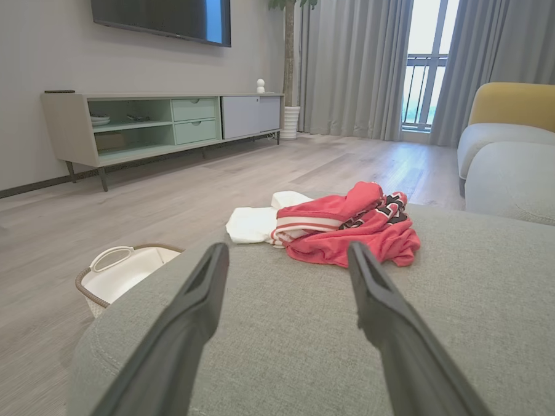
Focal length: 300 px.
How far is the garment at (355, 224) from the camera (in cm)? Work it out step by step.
Physical size ≈ 15.9 cm
Edge pixels: (276, 227), (412, 223)
Size in pixels = √((412 - 276)² + (227 - 223)²) = 136 px
Depth = focal length · physical size / size in pixels = 300 · 15.9 / 136 = 35.1 cm
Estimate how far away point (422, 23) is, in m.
3.23
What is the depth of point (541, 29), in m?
2.69
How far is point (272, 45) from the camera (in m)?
3.24
